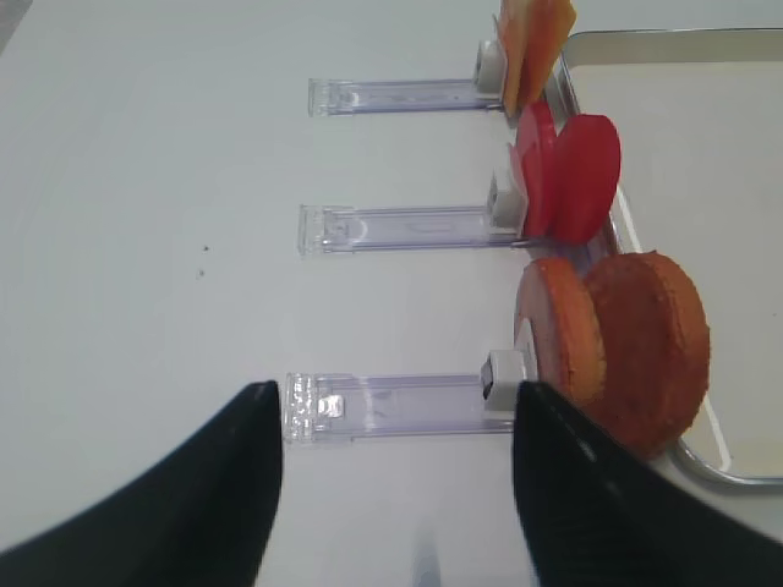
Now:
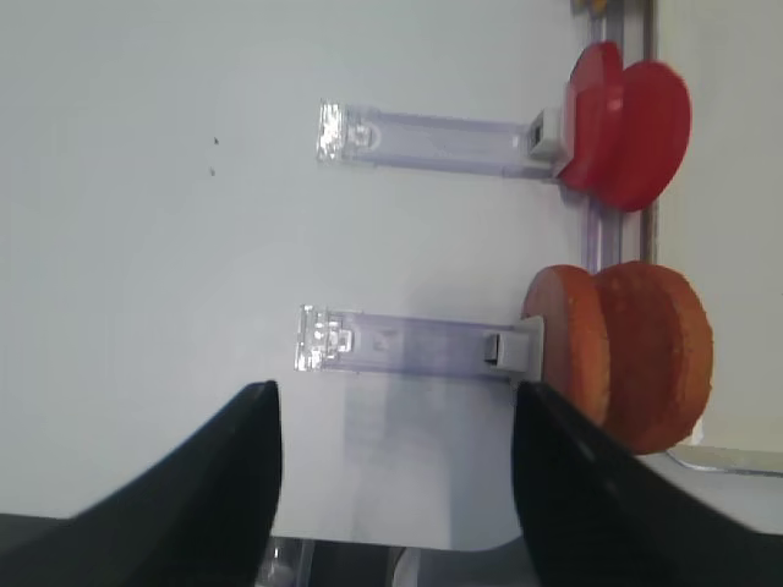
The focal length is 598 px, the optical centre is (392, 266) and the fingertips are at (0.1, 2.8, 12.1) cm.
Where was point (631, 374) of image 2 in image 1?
[630, 355]
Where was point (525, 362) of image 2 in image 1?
[521, 374]
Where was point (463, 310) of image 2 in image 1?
[455, 364]
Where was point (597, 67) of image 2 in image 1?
[532, 128]
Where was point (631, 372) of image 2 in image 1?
[629, 353]
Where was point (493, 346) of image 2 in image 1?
[488, 369]
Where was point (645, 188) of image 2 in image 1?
[594, 210]
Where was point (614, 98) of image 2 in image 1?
[550, 139]
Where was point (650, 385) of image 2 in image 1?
[648, 353]
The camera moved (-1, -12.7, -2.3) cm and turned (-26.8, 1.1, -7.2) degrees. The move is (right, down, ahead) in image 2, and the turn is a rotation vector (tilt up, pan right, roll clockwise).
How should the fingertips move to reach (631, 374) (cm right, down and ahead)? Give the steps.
Same point in image 1: (630, 355)
Lens distortion: small
Corrected for the turn = (630, 355) rotated by (26.8, -1.1, 7.2) degrees = (628, 99)
Disparity in y = 99 - 374 = -275 px
Pixels from centre = 99 - 266 = -167 px
Depth = (focal length * move down - pixels from centre * move ahead) / disparity = (598 * (-12.7) - (-167) * (-2.3)) / (-275) = (-7594.6 - 384.1) / (-275) = -7978.7 / (-275) = 29.0 cm
Right of the camera = (x - centre x) * depth / focal length = (631 - 392) * 29.0 / 598 = 11.6 cm
Down from the camera = (y - centre y) * depth / focal length = (374 - 266) * 29.0 / 598 = 5.2 cm
Offset = (right, down, depth) - fingertips = (11.6, 5.2, 29.0) - (0.1, 2.8, 12.1) = (11.5, 2.4, 16.9) cm
Between the fingers? no
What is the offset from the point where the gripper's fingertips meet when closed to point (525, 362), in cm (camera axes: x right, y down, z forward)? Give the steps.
Same point in image 1: (521, 374)
Lens distortion: small
Corrected for the turn = (521, 374) rotated by (26.8, -1.1, 7.2) degrees = (515, 104)
Disparity in y = 104 - 362 = -258 px
Pixels from centre = 104 - 266 = -162 px
Depth = (focal length * move down - pixels from centre * move ahead) / disparity = (598 * (-12.7) - (-162) * (-2.3)) / (-258) = (-7594.6 - 372.6) / (-258) = -7967.2 / (-258) = 30.9 cm
Right of the camera = (x - centre x) * depth / focal length = (525 - 392) * 30.9 / 598 = 6.9 cm
Down from the camera = (y - centre y) * depth / focal length = (362 - 266) * 30.9 / 598 = 5.0 cm
Offset = (right, down, depth) - fingertips = (6.9, 5.0, 30.9) - (0.1, 2.8, 12.1) = (6.8, 2.2, 18.8) cm
Between the fingers? no
